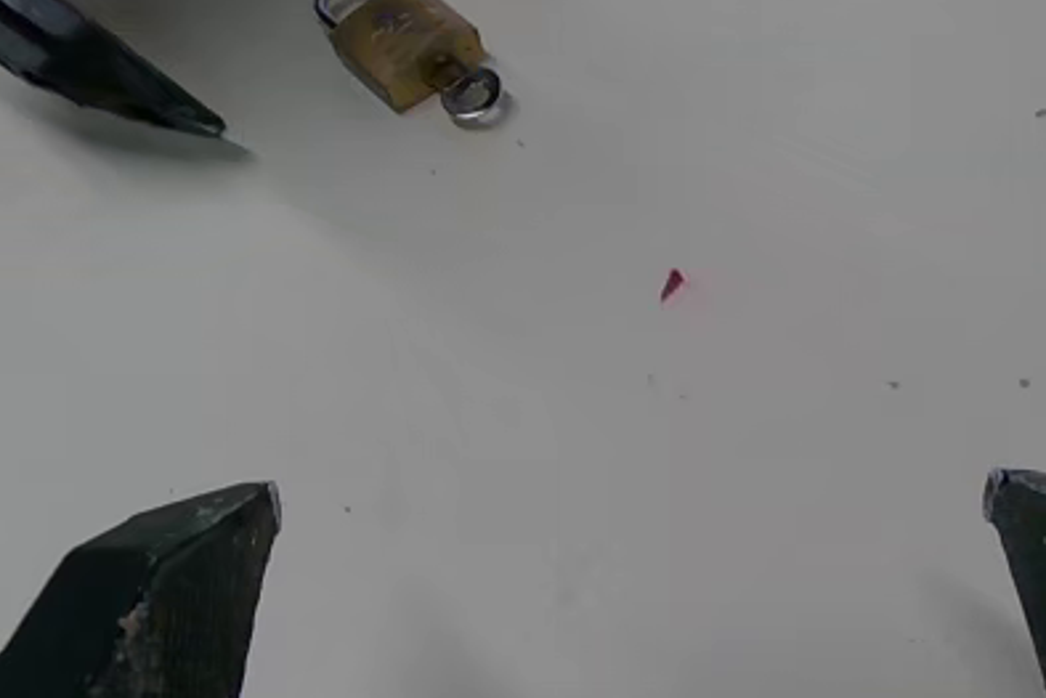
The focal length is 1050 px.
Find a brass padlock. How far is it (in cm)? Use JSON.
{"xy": [396, 33], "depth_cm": 21.5}
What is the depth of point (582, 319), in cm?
18.3
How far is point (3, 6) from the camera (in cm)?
20.6
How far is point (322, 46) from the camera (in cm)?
22.8
